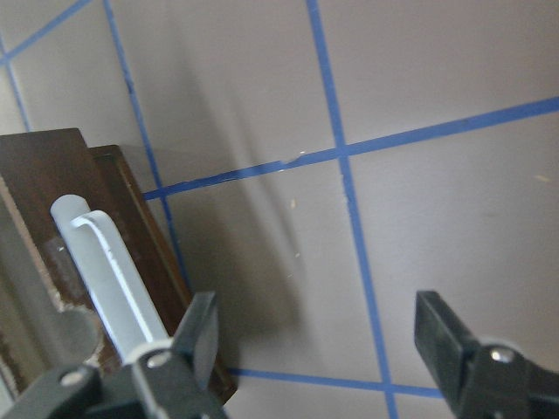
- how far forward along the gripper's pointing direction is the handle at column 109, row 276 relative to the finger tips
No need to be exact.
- Projected onto the approach axis, the distance from the fingertips to the handle at column 109, row 276 comes to 143 mm.
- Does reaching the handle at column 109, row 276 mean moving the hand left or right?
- Aligning the TCP with the handle at column 109, row 276 requires a shift to the left.
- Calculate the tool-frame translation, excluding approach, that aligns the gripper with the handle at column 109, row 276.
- Aligning the claw with the handle at column 109, row 276 in the gripper frame takes 150 mm to the left and 45 mm down.
